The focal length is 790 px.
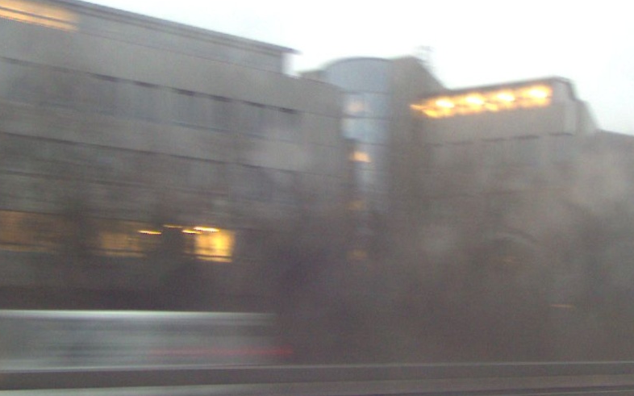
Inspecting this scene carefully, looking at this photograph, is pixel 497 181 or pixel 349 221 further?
pixel 497 181

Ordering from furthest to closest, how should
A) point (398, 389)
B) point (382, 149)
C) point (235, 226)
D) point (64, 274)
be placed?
point (382, 149) → point (235, 226) → point (64, 274) → point (398, 389)

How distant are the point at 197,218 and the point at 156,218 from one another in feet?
5.04

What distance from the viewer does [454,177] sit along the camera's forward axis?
38.2 metres

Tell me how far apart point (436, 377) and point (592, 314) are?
30.5 meters

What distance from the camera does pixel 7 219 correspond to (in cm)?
2442

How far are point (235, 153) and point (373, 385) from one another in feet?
75.8

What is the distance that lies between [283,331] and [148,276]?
1777 cm

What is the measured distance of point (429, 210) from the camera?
3439 cm

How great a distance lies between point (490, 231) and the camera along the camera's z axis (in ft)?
130

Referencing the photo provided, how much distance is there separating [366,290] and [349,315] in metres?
1.58

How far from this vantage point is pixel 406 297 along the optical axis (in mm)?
34496

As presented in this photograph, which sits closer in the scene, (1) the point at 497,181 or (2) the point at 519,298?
(2) the point at 519,298

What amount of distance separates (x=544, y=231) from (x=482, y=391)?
29908mm

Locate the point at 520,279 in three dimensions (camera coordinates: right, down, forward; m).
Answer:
(9.78, 3.78, 38.22)

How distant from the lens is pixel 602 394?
1186cm

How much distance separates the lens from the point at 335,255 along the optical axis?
32221 mm

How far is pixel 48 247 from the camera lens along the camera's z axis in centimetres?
2669

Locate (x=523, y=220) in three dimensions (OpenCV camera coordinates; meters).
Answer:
(10.09, 1.10, 39.29)

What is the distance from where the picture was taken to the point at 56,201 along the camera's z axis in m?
26.6

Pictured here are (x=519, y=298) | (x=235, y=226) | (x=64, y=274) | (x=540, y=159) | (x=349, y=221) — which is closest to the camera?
(x=64, y=274)

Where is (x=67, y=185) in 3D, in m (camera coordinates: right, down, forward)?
(-8.39, -0.37, 26.85)

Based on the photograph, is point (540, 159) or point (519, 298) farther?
point (540, 159)
